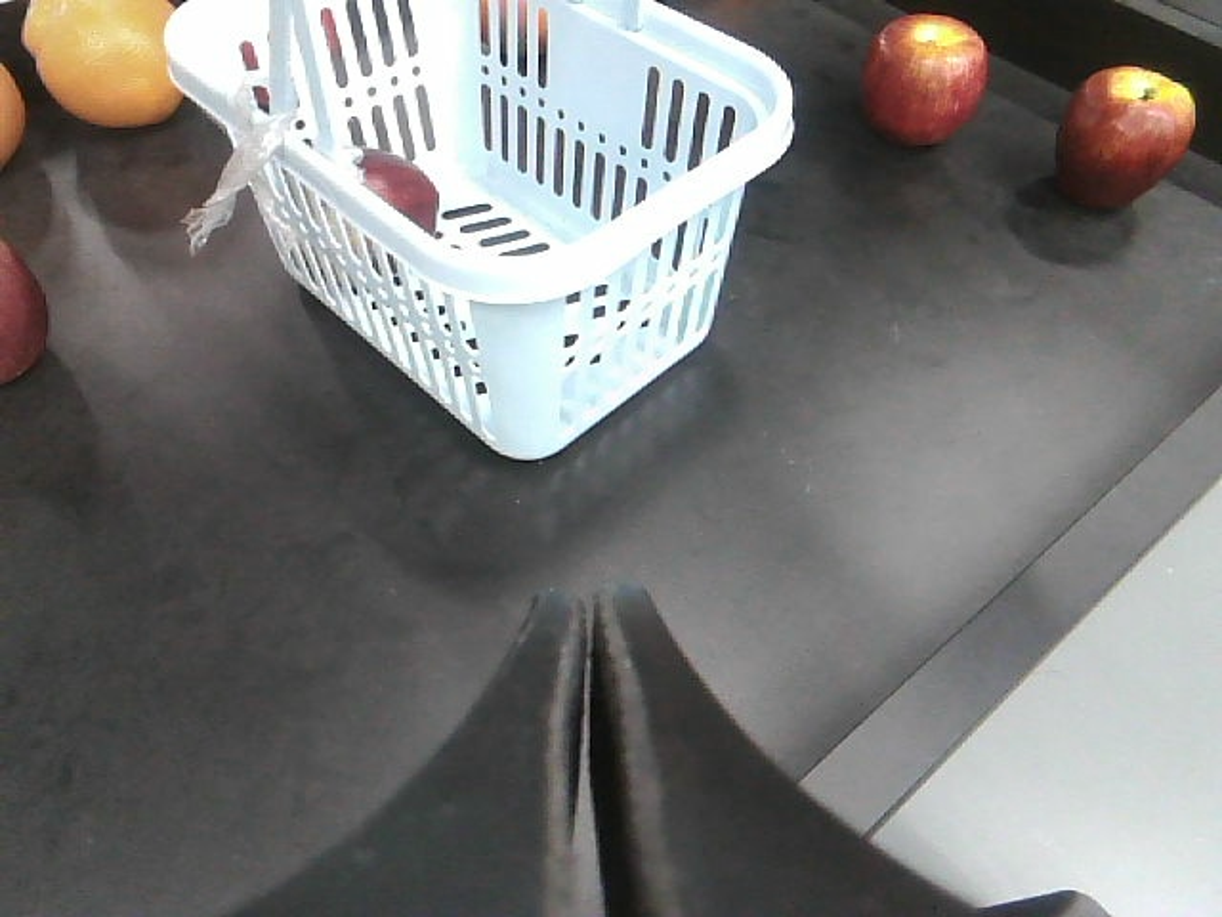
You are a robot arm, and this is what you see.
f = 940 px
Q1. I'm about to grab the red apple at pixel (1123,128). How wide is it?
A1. I'd put it at 67 mm.

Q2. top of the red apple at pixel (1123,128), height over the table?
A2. It reaches 80 mm.

